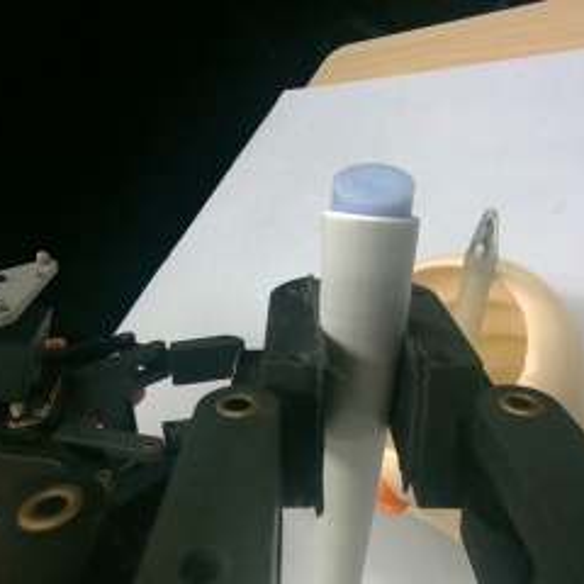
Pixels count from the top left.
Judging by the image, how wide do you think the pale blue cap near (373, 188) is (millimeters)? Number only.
12
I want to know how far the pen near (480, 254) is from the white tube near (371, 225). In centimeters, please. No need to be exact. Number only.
12
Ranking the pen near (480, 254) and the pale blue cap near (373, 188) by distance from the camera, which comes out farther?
pen
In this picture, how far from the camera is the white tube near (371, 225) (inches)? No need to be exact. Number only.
3
